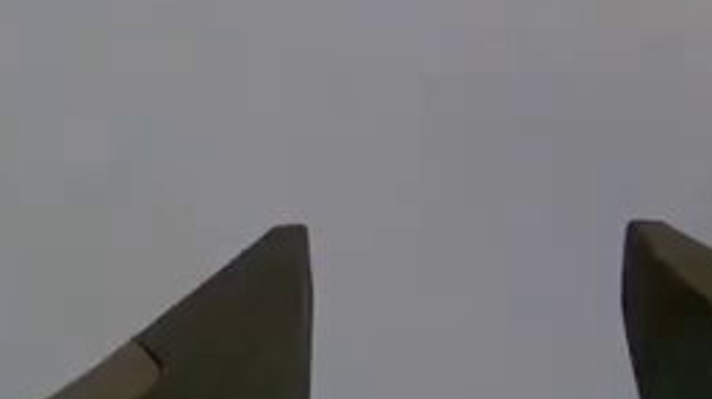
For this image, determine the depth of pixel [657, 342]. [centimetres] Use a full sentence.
The range from the camera to pixel [657, 342] is 9.4 centimetres.
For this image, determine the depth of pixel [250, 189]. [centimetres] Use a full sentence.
The range from the camera to pixel [250, 189] is 29.0 centimetres.
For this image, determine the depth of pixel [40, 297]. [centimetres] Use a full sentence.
The range from the camera to pixel [40, 297] is 26.2 centimetres.
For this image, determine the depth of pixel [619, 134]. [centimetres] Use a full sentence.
The range from the camera to pixel [619, 134] is 32.8 centimetres.
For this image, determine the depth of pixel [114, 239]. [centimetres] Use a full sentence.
The range from the camera to pixel [114, 239] is 27.4 centimetres.
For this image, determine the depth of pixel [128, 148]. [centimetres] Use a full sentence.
The range from the camera to pixel [128, 148] is 28.9 centimetres.
